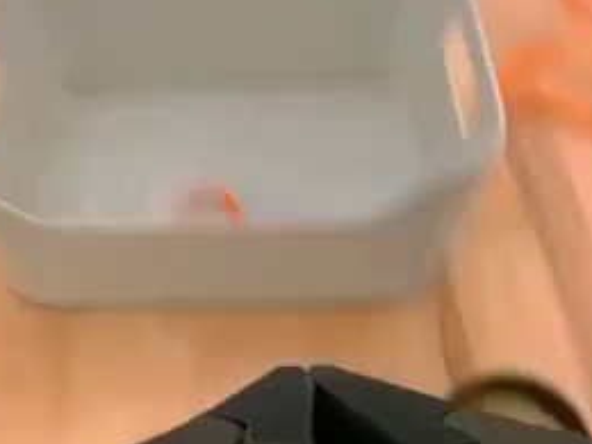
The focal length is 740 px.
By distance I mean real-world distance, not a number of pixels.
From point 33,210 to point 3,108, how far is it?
46mm

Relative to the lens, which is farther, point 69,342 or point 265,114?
point 265,114

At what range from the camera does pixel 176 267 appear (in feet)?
0.875

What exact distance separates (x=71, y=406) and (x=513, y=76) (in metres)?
0.264

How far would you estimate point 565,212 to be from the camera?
1.067 feet

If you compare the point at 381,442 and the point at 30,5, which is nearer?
the point at 381,442

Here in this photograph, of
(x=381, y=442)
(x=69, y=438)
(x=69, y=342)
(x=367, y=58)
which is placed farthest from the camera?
(x=367, y=58)

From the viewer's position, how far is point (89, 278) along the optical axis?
27.3cm

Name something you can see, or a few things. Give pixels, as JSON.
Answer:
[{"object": "band", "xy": [529, 390]}]

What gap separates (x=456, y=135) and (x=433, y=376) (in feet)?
0.310

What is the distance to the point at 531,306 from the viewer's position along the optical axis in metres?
0.295

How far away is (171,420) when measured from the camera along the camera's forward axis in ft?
0.860

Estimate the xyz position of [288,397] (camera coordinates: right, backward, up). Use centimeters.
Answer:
(-0.1, -9.2, -2.2)

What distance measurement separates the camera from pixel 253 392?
3.72 inches

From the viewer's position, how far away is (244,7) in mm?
337

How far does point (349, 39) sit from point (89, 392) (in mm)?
198

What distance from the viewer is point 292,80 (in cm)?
36.5

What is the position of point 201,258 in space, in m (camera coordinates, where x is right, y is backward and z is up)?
(-0.034, -0.261, -0.013)
